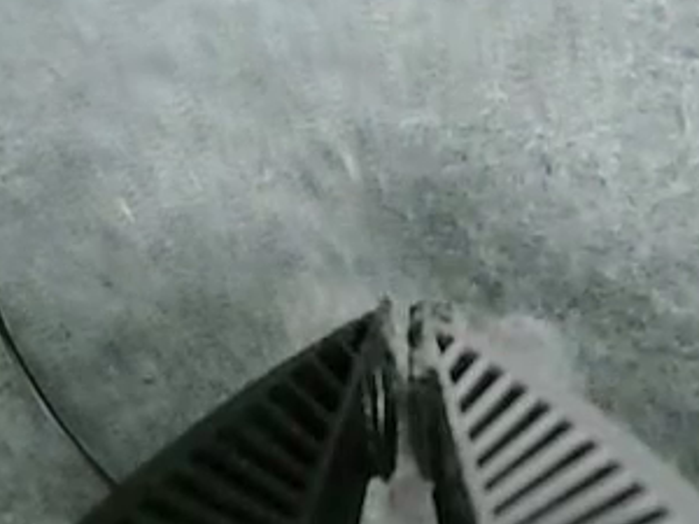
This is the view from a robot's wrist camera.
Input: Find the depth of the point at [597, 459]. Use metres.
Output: 0.101
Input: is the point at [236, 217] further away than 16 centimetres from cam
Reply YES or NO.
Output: YES
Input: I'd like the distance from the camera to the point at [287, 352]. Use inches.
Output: 9.2
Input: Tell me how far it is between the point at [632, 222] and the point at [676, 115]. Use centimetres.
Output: 3.9
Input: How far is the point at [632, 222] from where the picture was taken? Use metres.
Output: 0.249
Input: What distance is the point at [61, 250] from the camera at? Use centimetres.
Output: 25.4
